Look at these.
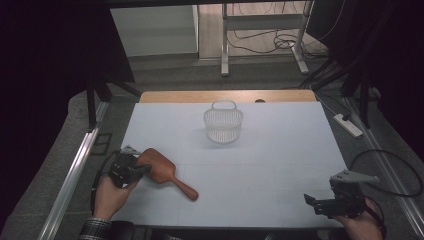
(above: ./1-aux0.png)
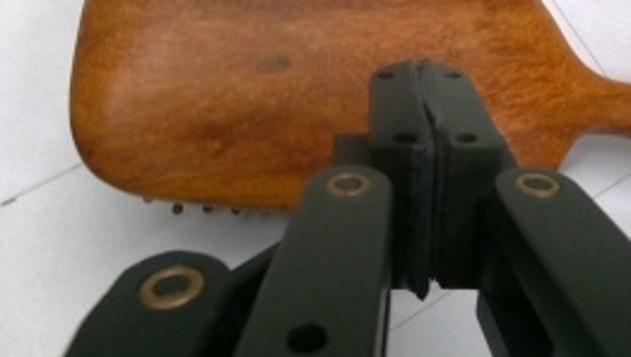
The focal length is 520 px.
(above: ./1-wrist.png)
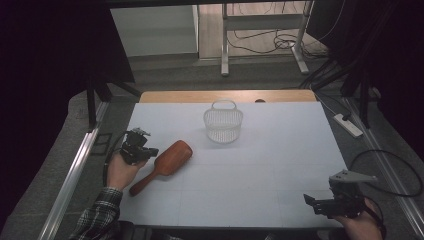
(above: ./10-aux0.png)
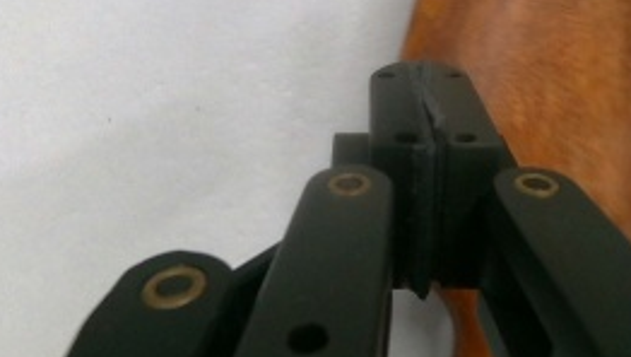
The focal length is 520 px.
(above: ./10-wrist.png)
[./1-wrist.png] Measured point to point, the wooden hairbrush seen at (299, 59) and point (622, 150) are 5 inches apart.
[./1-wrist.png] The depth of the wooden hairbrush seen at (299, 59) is 5 inches.
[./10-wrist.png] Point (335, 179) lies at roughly 3 inches from the camera.
